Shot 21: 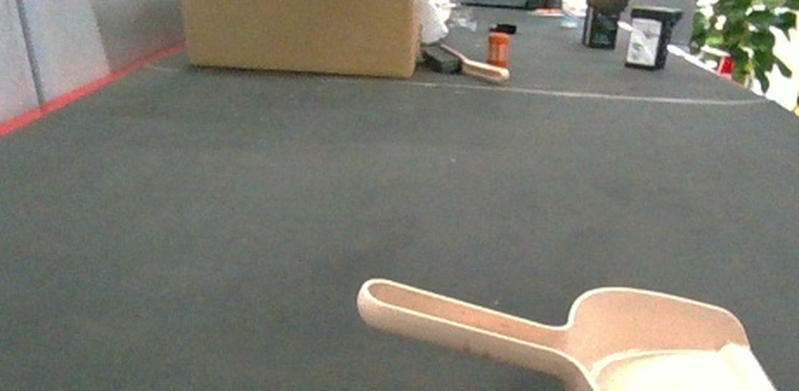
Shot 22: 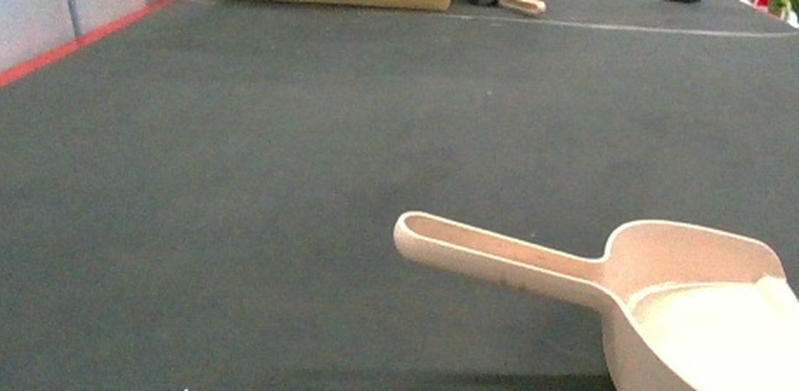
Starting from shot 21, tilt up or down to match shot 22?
down

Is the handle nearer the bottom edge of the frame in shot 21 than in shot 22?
yes

